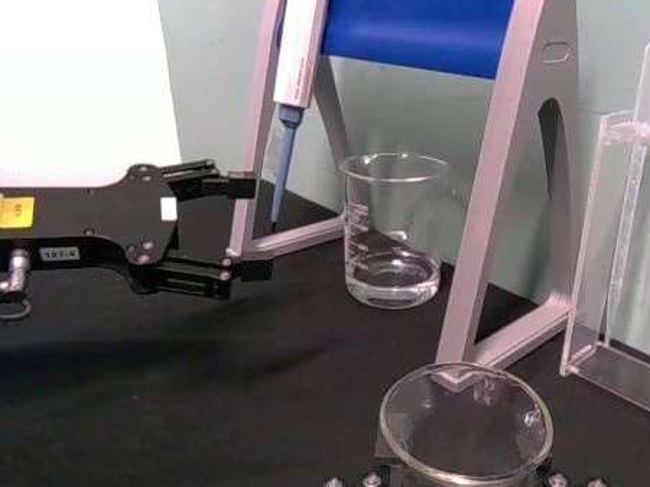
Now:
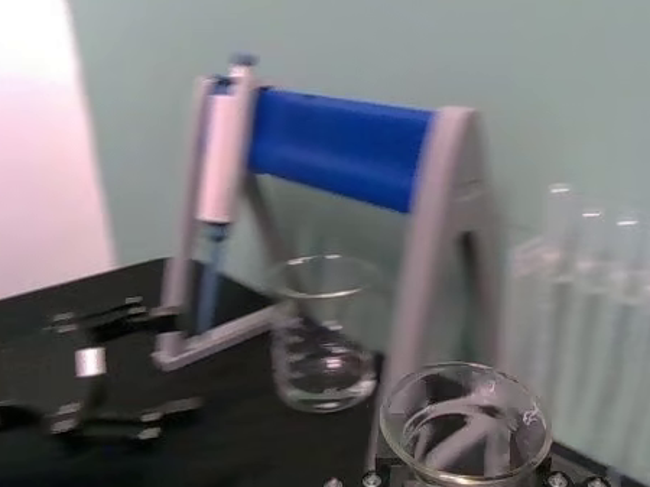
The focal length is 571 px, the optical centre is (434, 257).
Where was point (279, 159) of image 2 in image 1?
[356, 39]
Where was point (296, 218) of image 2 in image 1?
[367, 127]
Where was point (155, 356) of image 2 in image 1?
[228, 251]
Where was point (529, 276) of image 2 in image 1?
[617, 146]
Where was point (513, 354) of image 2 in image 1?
[595, 237]
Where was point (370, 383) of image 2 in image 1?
[438, 285]
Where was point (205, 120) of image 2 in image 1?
[282, 1]
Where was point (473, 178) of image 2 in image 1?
[561, 39]
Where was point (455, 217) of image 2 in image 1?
[541, 82]
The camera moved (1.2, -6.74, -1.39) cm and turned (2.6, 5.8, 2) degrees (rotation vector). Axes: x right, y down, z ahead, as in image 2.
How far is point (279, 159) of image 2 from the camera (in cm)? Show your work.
Match in image 1: (356, 39)
Lens distortion: small
Corrected for the turn = (356, 39) rotated by (-2.6, -5.8, -2) degrees = (291, 68)
Shift in y = 68 − 159 = -91 px
Pixels from centre = 68 − 257 = -189 px
Depth = (focal length × move down − pixels from centre × move ahead) ÷ shift = (571 × (-6.74) − (-189) × (-1.39)) ÷ (-91) = (-3848.54 − 262.71) ÷ (-91) = -4111.25 ÷ (-91) = 45.2 cm
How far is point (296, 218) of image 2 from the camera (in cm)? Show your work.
Match in image 1: (367, 127)
Lens distortion: small
Corrected for the turn = (367, 127) rotated by (-2.6, -5.8, -2) degrees = (304, 155)
Shift in y = 155 − 218 = -63 px
Pixels from centre = 155 − 257 = -102 px
Depth = (focal length × move down − pixels from centre × move ahead) ÷ shift = (571 × (-6.74) − (-102) × (-1.39)) ÷ (-63) = (-3848.54 − 141.78) ÷ (-63) = -3990.32 ÷ (-63) = 63.3 cm
